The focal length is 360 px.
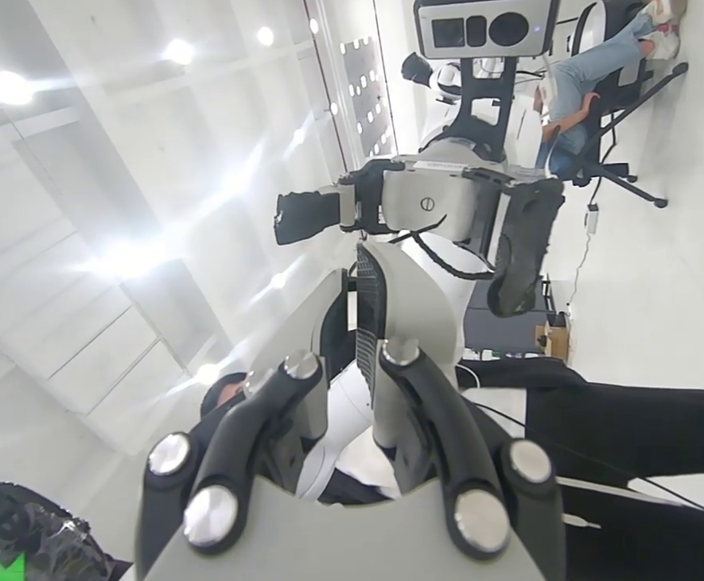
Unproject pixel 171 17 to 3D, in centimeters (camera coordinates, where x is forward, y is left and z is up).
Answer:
(379.9, 205.9, 313.5)

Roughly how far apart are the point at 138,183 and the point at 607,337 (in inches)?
180.33

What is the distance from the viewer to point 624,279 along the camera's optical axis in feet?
7.965

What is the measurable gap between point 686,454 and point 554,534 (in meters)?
0.869

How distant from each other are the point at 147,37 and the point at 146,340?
328.5cm

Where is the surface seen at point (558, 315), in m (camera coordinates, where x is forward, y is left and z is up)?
(4.052, -2.352, -0.267)

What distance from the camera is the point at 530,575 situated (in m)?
0.058

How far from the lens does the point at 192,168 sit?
13.435 feet

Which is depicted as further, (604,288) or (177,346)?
(177,346)

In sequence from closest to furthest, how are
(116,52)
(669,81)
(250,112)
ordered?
1. (669,81)
2. (116,52)
3. (250,112)

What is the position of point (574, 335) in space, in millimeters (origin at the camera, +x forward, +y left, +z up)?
(3616, -2249, -429)

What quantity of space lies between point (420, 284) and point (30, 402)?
4463 mm

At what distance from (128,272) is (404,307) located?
4.329 meters

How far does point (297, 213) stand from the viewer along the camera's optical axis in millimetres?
192

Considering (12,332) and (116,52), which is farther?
(116,52)

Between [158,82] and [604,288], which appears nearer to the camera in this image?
[604,288]

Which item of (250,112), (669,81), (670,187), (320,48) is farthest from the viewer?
(320,48)

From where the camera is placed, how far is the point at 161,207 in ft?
12.655

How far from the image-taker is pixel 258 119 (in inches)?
187.34

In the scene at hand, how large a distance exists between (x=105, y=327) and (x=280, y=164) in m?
3.067

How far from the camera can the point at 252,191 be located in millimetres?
4772

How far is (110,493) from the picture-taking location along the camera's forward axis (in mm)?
3723

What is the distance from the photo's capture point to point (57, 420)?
136.70 inches
